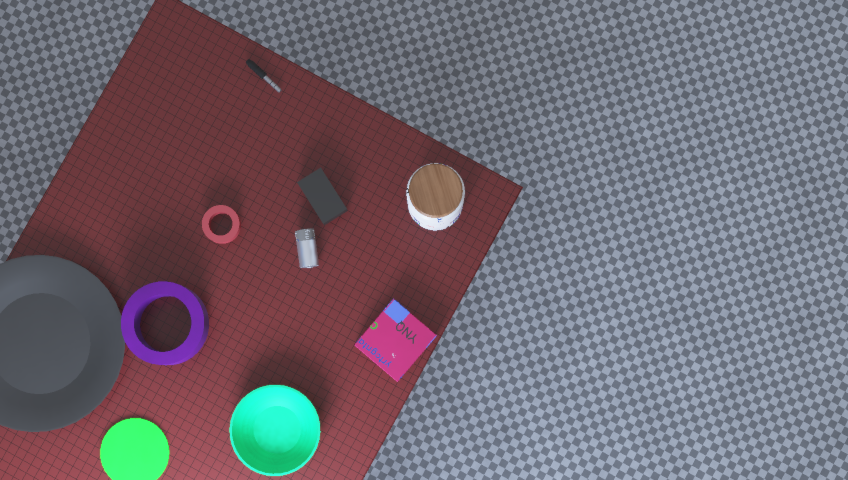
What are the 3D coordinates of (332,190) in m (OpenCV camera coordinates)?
(-0.123, -0.066, 2.201)

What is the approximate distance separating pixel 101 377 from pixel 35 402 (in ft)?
0.313

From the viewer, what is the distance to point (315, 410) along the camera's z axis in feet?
7.099

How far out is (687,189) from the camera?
2837 mm

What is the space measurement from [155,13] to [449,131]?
29.04 inches

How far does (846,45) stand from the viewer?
2.858 metres

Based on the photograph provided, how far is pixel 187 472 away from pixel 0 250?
2.677 feet

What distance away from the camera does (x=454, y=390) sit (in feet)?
9.215

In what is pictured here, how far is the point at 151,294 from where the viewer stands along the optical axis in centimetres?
216.6

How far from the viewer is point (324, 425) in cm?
219.8

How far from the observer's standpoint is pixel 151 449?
2.192 meters

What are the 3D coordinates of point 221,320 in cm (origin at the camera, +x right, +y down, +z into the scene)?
(-27.2, 10.8, 221.1)

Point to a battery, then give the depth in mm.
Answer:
(306, 248), 2193 mm

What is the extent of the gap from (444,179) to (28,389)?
0.633 meters

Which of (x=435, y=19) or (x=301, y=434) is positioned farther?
(x=435, y=19)

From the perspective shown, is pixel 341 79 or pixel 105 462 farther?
pixel 341 79

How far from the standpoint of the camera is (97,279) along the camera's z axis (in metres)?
2.194
